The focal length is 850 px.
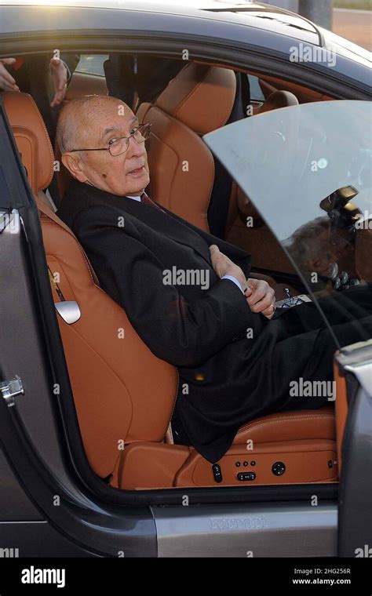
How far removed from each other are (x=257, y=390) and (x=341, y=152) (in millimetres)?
676

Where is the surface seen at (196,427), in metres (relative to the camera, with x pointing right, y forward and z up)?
(0.03, 2.17, -0.33)

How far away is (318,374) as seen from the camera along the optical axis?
2258 millimetres

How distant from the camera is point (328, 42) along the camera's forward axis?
6.60ft

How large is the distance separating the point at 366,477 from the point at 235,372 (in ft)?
1.89

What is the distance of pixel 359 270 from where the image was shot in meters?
1.93

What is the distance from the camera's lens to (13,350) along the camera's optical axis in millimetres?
1803

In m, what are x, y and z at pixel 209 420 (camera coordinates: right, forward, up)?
(0.06, 2.16, -0.31)

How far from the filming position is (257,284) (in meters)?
2.30

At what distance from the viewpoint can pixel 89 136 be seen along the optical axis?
2.26 meters

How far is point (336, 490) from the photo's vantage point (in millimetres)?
1959

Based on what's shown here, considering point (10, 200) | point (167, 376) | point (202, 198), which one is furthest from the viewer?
point (202, 198)

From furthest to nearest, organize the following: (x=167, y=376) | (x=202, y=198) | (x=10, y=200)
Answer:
1. (x=202, y=198)
2. (x=167, y=376)
3. (x=10, y=200)

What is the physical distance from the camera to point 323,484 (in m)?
1.98

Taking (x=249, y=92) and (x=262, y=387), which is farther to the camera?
(x=249, y=92)

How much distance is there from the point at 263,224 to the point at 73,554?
1814 mm

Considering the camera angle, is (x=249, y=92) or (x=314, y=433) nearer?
(x=314, y=433)

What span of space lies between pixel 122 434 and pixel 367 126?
92cm

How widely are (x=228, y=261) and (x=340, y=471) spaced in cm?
77

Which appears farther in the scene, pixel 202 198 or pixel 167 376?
pixel 202 198

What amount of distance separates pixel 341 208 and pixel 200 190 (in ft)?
4.39

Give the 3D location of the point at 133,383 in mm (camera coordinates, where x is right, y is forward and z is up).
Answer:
(-124, 2031, -203)

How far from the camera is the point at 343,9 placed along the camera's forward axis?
47.9ft
